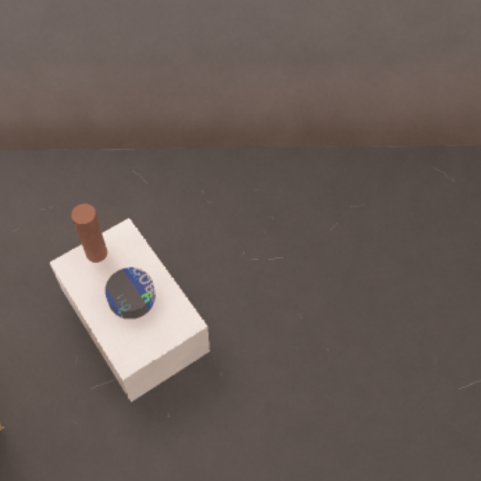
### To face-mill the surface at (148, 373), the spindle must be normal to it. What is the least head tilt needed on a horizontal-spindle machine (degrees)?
Approx. 1°

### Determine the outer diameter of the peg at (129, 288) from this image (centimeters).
Approx. 3.5 centimeters

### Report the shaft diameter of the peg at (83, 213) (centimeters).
Approx. 1.7 centimeters

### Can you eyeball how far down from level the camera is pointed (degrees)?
Approx. 59°

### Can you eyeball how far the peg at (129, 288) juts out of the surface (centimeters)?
Approx. 1.4 centimeters

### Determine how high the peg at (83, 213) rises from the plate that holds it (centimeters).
Approx. 5.5 centimeters

